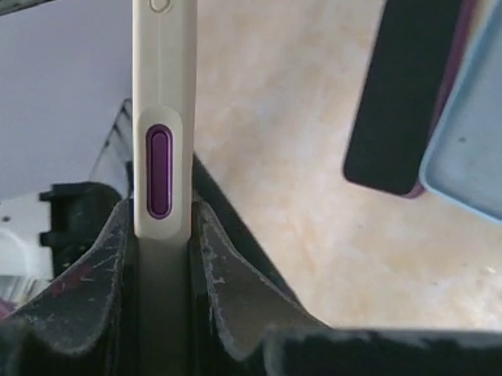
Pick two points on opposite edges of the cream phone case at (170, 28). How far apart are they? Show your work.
Actual span: about 1.2 cm
Opposite edges: (133, 28), (196, 28)
Span in pixels = 196 - 133 = 63 px
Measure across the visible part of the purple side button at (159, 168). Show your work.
Actual span: about 1.9 cm
Opposite edges: (159, 125), (159, 219)
Span in pixels = 219 - 125 = 94 px
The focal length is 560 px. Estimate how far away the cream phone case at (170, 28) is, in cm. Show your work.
Depth = focal length * actual span / span in pixels = 560 * 1.2 / 63 = 10.7 cm
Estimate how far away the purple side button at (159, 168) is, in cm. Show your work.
Depth = focal length * actual span / span in pixels = 560 * 1.9 / 94 = 11.3 cm
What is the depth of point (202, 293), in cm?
8.9
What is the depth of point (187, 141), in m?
0.113
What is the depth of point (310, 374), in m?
0.033
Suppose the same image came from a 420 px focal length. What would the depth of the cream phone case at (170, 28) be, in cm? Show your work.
Depth = focal length * actual span / span in pixels = 420 * 1.2 / 63 = 8.0 cm
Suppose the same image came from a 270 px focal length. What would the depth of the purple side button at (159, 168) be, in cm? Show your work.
Depth = focal length * actual span / span in pixels = 270 * 1.9 / 94 = 5.5 cm
